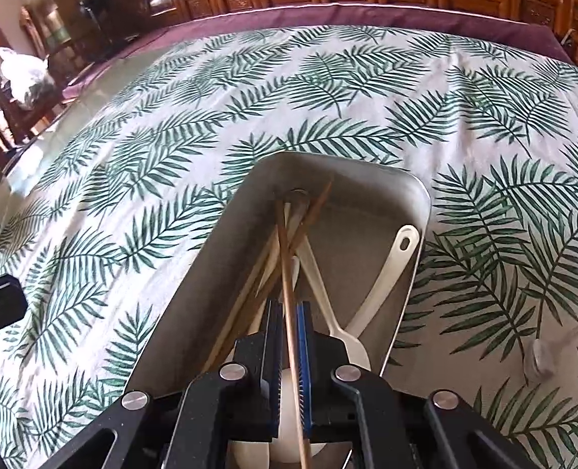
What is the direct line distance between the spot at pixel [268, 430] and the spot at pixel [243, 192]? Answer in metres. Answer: 0.165 m
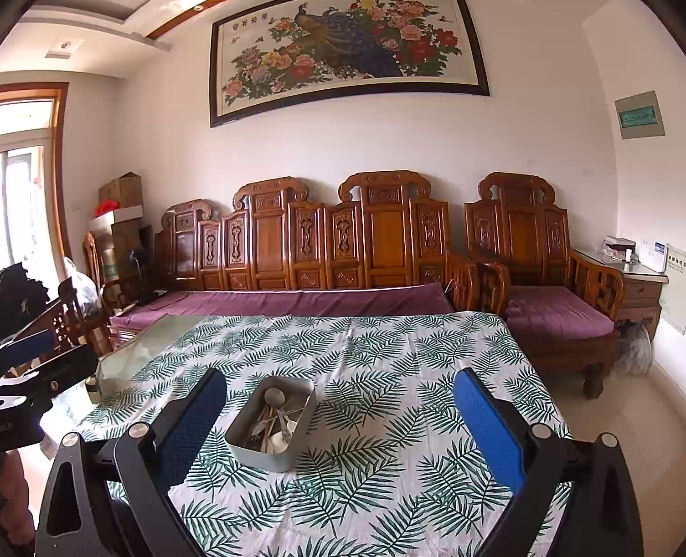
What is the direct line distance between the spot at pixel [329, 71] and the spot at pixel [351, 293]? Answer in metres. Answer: 1.364 m
